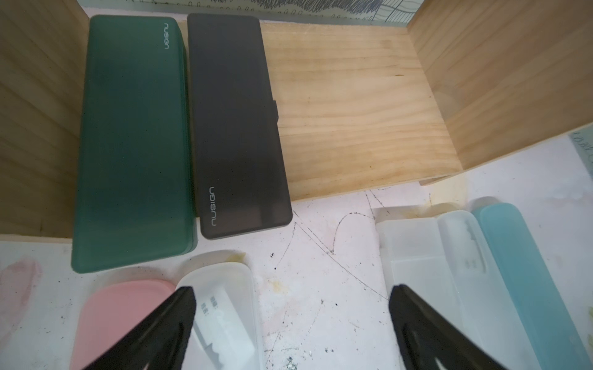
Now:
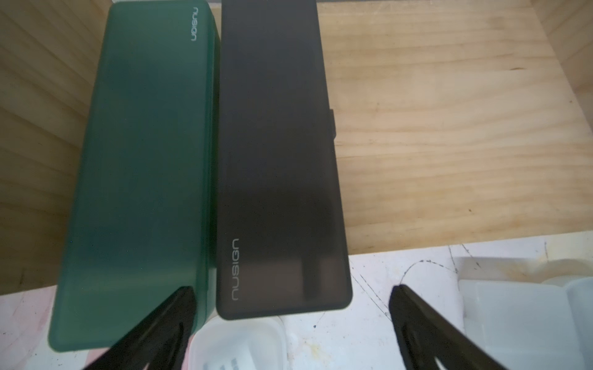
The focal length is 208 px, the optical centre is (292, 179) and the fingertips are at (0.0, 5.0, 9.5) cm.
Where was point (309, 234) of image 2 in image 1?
[263, 183]
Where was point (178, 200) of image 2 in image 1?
[165, 167]
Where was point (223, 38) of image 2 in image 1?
[190, 47]
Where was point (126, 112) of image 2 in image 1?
[115, 103]
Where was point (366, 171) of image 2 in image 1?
[302, 144]
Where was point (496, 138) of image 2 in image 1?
[386, 120]
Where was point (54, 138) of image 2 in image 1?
[54, 123]
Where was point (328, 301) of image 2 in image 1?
[277, 221]
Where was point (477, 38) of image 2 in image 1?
[374, 53]
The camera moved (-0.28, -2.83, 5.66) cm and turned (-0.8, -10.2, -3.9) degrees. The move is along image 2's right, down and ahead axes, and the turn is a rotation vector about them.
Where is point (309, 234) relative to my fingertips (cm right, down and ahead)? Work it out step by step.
Same point in image 1: (263, 183)
Lens distortion: small
With the camera's turn undone = (263, 183) rotated by (0.8, 10.2, 3.9) degrees = (300, 179)
Shift in y = 179 − 234 = -55 px
Pixels from centre = 179 − 179 = 0 px
Depth = (focal length × move down − pixels from centre × move ahead) / shift = (208 × (-2.83) − 0 × 5.66) / (-55) = (-588.64 − 0) / (-55) = -588.64 / (-55) = 10.7 cm
Right of the camera ≈ 0.9 cm
Down from the camera ≈ 2.6 cm
Offset = (right, down, depth) − fingertips = (0.9, 2.6, 10.7) − (0.0, 5.0, 9.5) = (0.9, -2.4, 1.2) cm
Between the fingers? no
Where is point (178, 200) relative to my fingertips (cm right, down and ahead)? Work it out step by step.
Same point in image 1: (165, 167)
Lens distortion: small
With the camera's turn undone = (165, 167) rotated by (0.8, 10.2, 3.9) degrees = (212, 159)
Shift in y = 159 − 200 = -41 px
Pixels from centre = 159 − 179 = -20 px
Depth = (focal length × move down − pixels from centre × move ahead) / shift = (208 × (-2.83) − (-20) × 5.66) / (-41) = (-588.64 − (-113.2)) / (-41) = -475.44 / (-41) = 11.6 cm
Right of the camera = (x − centre x) × depth / focal length = (178 − 292) × 11.6 / 208 = -6.4 cm
Down from the camera = (y − centre y) × depth / focal length = (200 − 179) × 11.6 / 208 = 1.2 cm
Offset = (right, down, depth) − fingertips = (-6.4, 1.2, 11.6) − (0.0, 5.0, 9.5) = (-6.4, -3.8, 2.1) cm
Between the fingers? no
